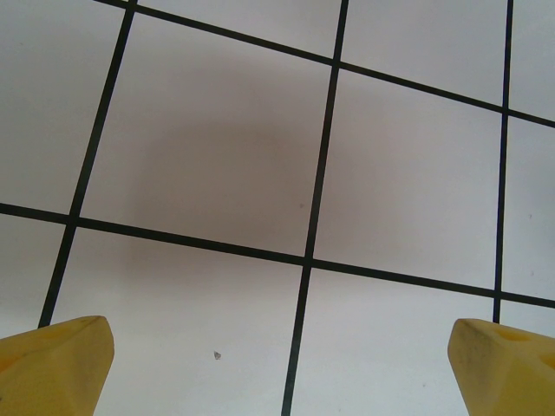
[INFO] the surface at (213, 110) → the surface at (368, 246) length: 10cm.
[INFO] foreground pick, the surface at (341, 132) vs the surface at (173, 329): The surface at (173, 329).
[INFO] farther from camera (the surface at (368, 246) vs the surface at (138, 324)): The surface at (368, 246).
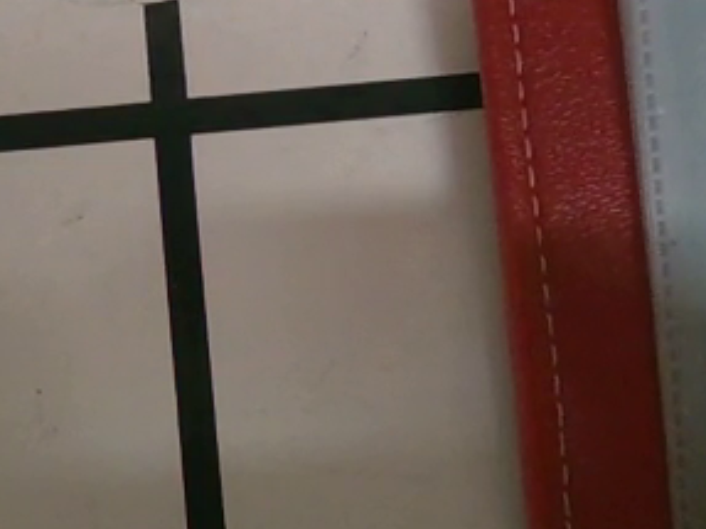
[INFO] the surface at (286, 234) → the surface at (67, 249) length: 2cm.
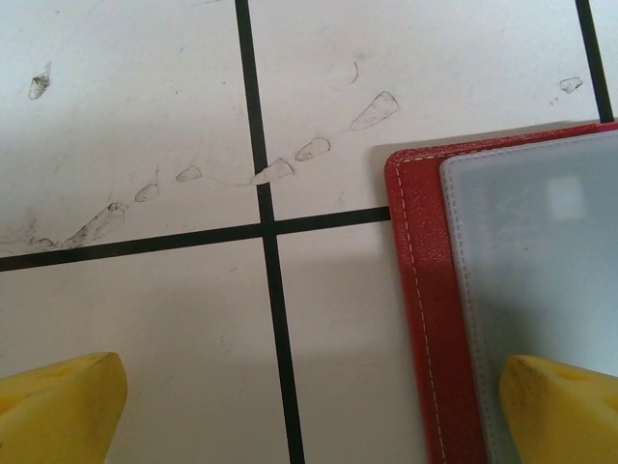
[INFO] the surface at (331, 211) → the surface at (226, 139) length: 4cm.
